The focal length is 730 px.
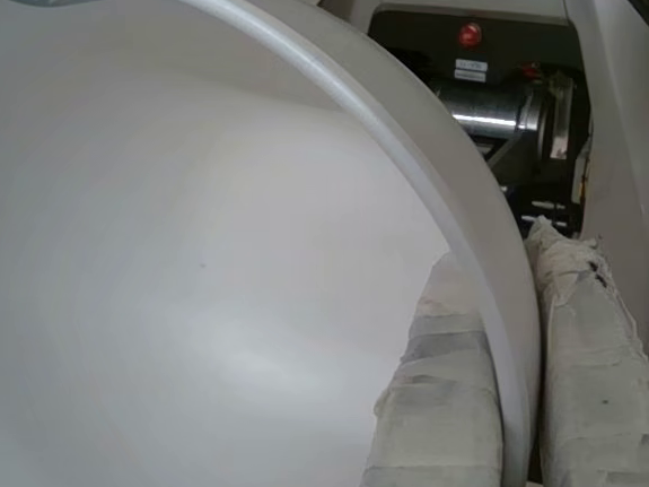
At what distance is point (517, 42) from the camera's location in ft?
2.915

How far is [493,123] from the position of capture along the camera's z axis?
2.844ft

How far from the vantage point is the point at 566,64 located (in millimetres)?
869

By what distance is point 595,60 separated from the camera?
85.1 centimetres

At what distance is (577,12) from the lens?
2.757ft

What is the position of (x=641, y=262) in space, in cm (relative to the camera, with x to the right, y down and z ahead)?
(42.7, 2.5, 92.7)

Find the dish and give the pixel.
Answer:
[158, 294]

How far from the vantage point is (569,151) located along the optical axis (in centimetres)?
92.4

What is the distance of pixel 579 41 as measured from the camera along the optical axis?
0.851 metres

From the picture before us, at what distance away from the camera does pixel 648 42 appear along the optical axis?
83.7 cm
